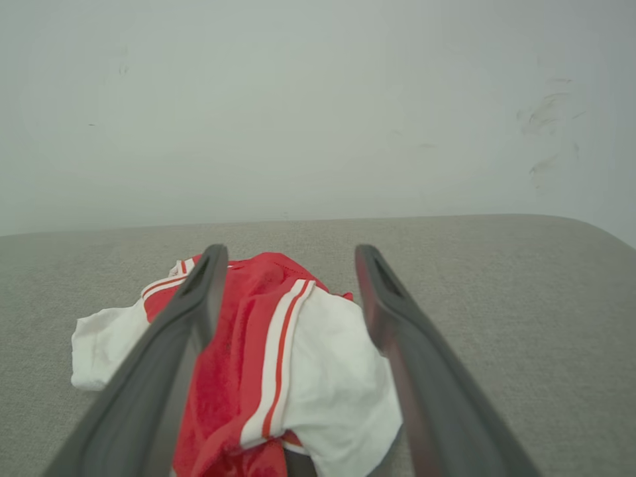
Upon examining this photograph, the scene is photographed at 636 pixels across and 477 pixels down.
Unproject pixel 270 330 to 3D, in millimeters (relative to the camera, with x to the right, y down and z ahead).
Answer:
(-32, 61, 214)

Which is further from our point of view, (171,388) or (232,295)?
(232,295)

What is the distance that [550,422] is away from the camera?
8.43 inches

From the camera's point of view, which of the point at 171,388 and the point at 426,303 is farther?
the point at 426,303

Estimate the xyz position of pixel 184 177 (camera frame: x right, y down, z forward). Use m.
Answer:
(-0.282, -0.130, 0.661)

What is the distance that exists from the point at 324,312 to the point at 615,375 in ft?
0.700

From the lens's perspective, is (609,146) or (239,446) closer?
(239,446)

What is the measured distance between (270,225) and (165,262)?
0.539 ft

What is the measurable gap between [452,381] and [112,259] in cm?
46.2

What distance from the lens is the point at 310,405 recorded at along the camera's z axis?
0.167 m

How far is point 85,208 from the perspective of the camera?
70.9 cm

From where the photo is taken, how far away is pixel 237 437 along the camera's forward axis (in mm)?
147

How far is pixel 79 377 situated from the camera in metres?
0.223

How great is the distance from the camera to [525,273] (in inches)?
13.85

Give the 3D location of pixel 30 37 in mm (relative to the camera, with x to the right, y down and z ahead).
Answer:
(-554, -390, 550)

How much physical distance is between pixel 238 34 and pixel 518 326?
0.585 m

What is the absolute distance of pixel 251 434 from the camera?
14.7 centimetres

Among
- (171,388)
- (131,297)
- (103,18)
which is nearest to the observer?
(171,388)

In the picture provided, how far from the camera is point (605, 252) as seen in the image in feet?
1.285

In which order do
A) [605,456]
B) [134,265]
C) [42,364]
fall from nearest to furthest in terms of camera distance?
[605,456] < [42,364] < [134,265]

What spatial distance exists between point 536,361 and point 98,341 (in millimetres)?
352

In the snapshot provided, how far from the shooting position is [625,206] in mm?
646

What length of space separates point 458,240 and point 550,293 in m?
0.117
